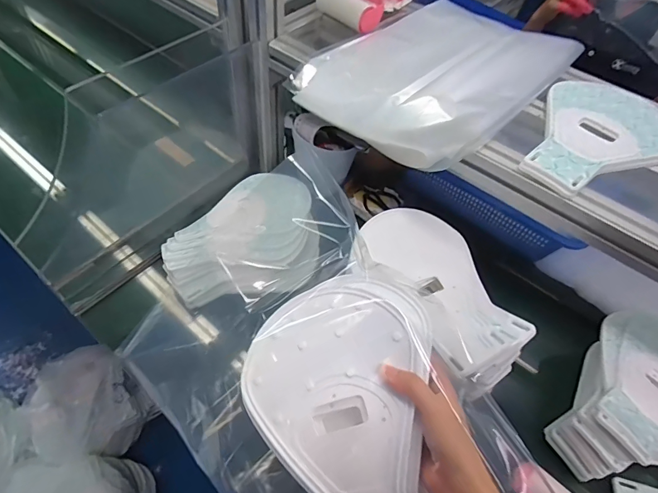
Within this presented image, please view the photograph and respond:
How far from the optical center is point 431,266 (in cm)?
57.0

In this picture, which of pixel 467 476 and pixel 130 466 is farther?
pixel 130 466

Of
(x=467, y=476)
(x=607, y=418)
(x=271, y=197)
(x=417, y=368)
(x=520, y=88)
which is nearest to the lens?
(x=467, y=476)

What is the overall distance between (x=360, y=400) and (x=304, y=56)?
1.695 feet

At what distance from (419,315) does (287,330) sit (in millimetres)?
134

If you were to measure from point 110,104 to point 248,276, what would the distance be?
46.21 inches

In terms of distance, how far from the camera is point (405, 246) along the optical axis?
58.3cm

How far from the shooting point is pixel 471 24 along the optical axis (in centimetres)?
70.8

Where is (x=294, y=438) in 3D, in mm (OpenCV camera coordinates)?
(-32, 177, 360)

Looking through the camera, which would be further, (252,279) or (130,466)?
(130,466)

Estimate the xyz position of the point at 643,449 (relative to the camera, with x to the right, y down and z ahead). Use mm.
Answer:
(370, 240, 479)

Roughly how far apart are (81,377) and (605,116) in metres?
1.38

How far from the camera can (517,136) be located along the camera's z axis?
585 mm

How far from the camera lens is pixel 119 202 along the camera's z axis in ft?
5.17

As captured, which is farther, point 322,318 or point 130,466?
point 130,466

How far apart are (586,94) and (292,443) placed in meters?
0.61

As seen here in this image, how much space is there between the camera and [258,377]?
1.289 feet

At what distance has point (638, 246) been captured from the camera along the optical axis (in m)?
0.46

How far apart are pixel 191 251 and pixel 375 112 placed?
14.82 inches

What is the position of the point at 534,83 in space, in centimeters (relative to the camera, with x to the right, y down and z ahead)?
(29.9, -23.8, 60.3)

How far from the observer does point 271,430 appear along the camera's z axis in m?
0.36

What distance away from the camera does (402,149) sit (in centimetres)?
49.6

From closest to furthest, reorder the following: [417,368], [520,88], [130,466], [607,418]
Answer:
1. [417,368]
2. [607,418]
3. [520,88]
4. [130,466]
